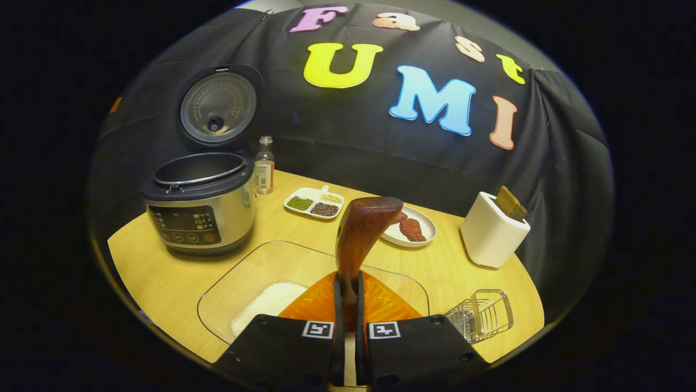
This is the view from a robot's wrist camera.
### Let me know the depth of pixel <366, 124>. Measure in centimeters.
64.9

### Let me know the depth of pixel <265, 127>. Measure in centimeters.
67.4

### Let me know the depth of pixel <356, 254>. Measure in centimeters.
10.3

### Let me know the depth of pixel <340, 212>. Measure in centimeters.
50.2

